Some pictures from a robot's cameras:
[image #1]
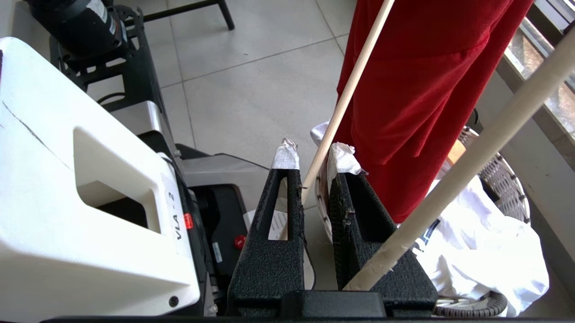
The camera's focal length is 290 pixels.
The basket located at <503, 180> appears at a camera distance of 540 millimetres.
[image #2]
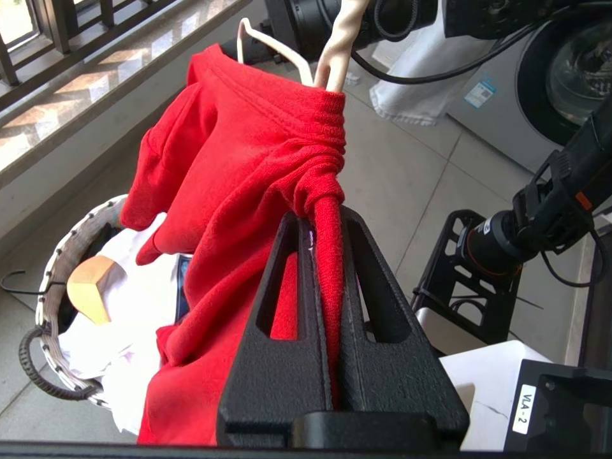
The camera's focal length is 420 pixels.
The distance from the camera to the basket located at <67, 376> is 600 millimetres.
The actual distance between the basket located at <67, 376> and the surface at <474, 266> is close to 660 millimetres.
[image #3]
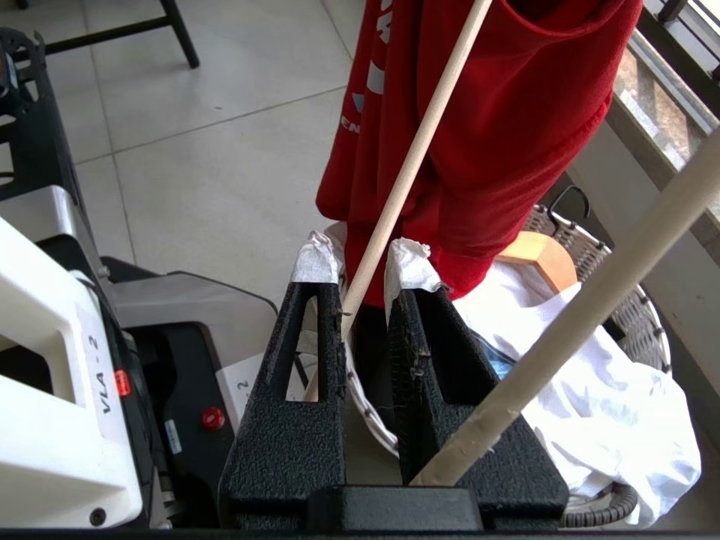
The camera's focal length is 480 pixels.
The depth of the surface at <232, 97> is 1166 millimetres.
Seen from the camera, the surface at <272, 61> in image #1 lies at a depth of 1129 millimetres.
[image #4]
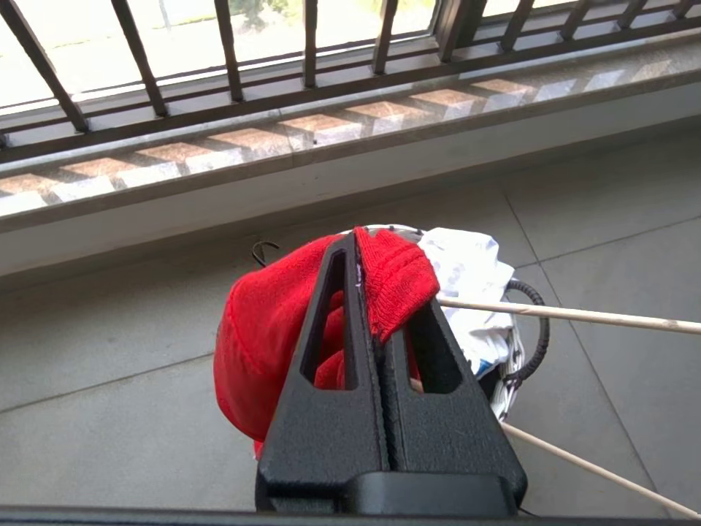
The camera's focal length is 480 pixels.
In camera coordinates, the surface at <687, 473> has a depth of 961 millimetres.
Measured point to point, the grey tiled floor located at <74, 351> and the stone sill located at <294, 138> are 597 millimetres apart.
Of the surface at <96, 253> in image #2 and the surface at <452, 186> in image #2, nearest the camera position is the surface at <96, 253> in image #2.
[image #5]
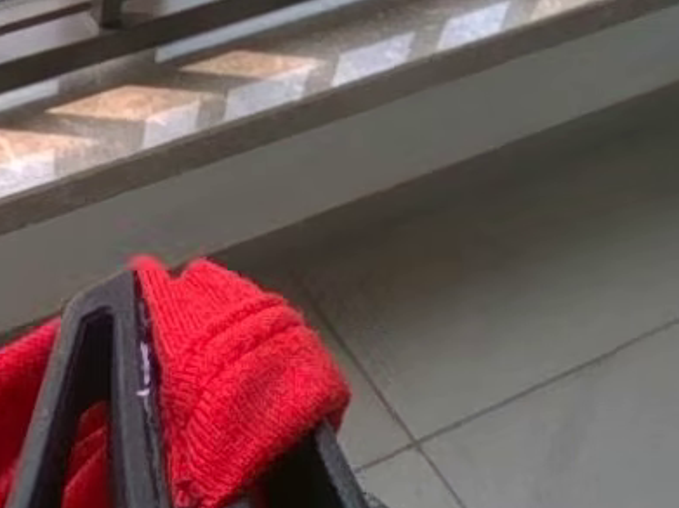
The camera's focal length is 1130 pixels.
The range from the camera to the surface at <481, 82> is 1266 millimetres.
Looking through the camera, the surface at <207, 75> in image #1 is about 1130 millimetres away.
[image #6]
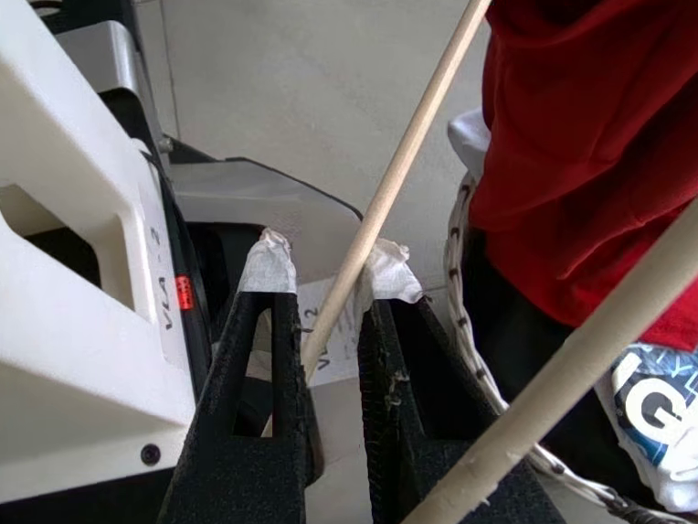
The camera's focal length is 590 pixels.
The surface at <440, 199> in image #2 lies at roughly 1483 millimetres from the camera.
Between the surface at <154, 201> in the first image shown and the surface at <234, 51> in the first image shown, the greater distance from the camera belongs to the surface at <234, 51> in the first image shown.
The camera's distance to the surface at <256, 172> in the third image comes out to 1064 millimetres.
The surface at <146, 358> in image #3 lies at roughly 634 millimetres from the camera.
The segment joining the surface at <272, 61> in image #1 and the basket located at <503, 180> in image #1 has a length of 863 millimetres.
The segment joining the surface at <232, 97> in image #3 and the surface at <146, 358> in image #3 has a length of 761 millimetres.
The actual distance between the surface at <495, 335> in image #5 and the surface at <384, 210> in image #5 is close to 182 millimetres.
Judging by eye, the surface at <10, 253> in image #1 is 132 millimetres from the camera.
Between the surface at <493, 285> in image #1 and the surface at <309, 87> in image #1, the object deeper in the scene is the surface at <309, 87> in image #1.
